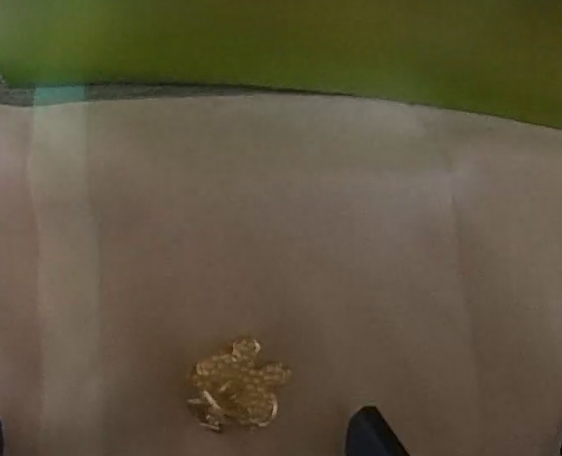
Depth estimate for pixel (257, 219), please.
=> About 134mm
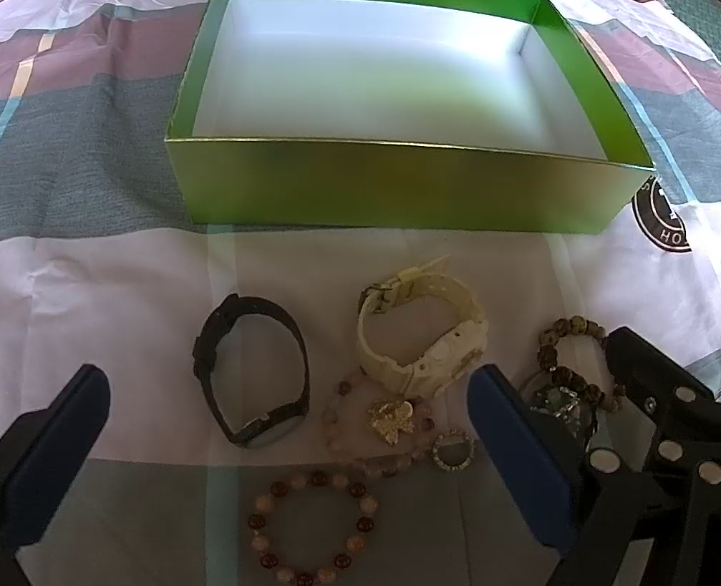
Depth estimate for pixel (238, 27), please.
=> About 304mm
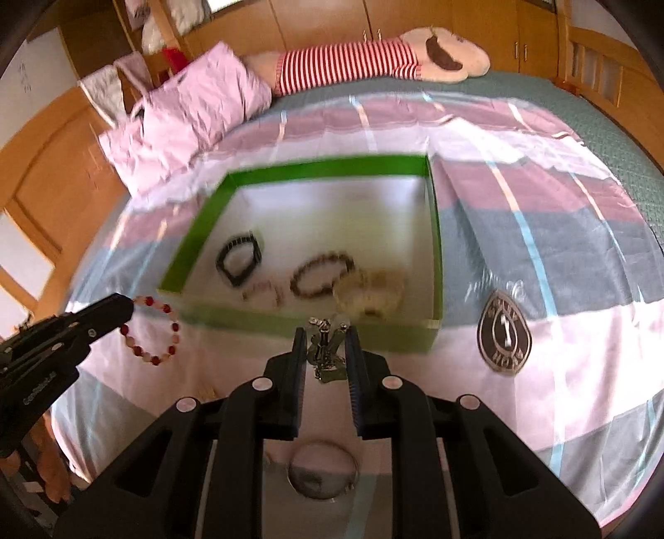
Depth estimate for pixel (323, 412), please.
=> About 197mm
